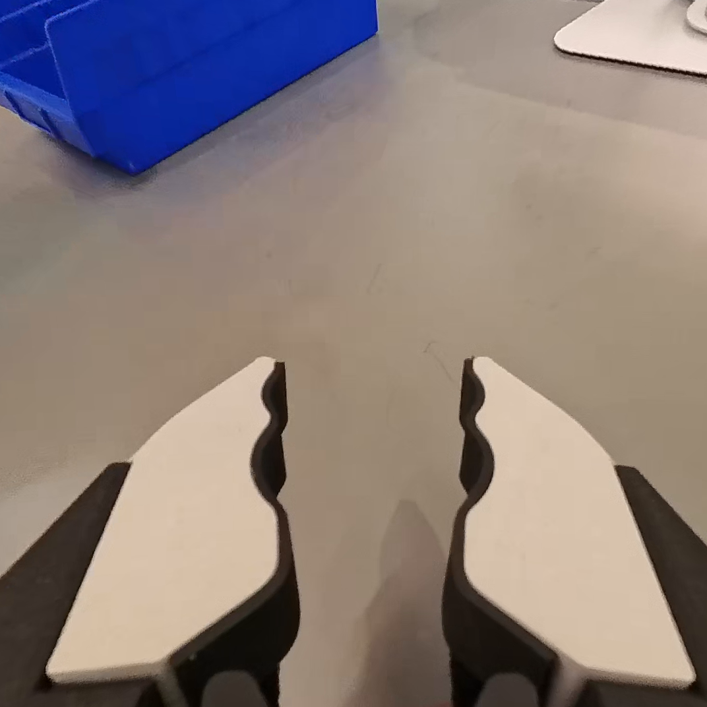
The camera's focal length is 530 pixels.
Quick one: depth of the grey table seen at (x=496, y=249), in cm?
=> 27.3 cm.
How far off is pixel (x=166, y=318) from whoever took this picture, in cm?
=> 29.3 cm.
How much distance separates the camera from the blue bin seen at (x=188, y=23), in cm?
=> 39.4 cm.
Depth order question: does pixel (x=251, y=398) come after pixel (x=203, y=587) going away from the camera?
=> Yes.
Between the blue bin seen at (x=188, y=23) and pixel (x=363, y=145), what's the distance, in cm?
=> 14.7 cm.
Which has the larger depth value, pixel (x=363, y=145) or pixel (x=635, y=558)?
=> Pixel (x=363, y=145).
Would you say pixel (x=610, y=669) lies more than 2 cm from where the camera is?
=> Yes.
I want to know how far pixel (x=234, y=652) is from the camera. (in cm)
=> 6.5 cm.
